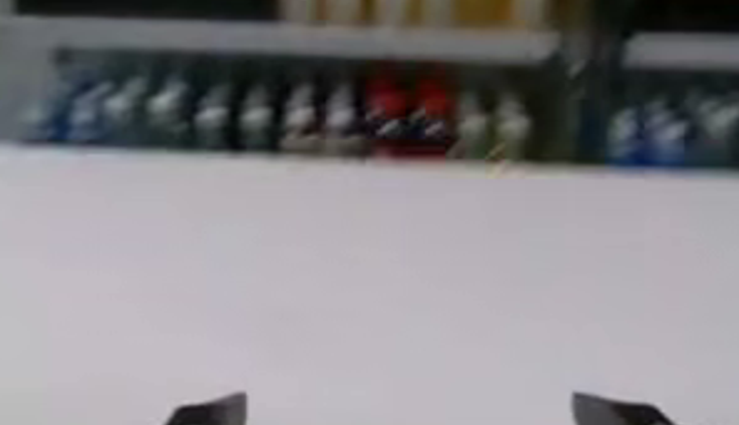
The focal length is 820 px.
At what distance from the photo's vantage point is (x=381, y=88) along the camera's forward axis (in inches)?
55.05

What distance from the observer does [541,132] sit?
1388 millimetres

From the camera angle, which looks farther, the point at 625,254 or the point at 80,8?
the point at 80,8

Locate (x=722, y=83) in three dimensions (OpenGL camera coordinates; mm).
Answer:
(659, 241, -1529)

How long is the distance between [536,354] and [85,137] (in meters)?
1.091

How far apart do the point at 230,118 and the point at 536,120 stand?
1.715 feet

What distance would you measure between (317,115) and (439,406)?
106.4 centimetres

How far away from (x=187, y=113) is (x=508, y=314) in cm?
104.4

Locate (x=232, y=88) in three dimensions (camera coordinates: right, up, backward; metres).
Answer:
(-0.247, 0.223, -1.479)

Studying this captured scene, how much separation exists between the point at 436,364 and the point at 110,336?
0.168 meters

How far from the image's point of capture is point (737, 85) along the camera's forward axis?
1536 mm

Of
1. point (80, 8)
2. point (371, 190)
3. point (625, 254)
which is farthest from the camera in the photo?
point (80, 8)

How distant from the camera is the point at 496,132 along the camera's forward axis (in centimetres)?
138.4

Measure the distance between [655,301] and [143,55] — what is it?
1239 mm

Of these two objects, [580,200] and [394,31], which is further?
[394,31]

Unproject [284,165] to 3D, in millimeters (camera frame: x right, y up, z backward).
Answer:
(-64, 36, -621)

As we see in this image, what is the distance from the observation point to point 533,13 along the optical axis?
1.288 metres

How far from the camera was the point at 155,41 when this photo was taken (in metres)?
1.281

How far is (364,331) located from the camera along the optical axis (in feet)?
1.435

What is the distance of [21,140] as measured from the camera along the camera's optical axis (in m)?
1.357

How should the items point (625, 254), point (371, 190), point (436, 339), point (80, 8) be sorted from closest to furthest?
point (436, 339)
point (625, 254)
point (371, 190)
point (80, 8)

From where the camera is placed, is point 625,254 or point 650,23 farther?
point 650,23

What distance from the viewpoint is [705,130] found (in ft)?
4.526
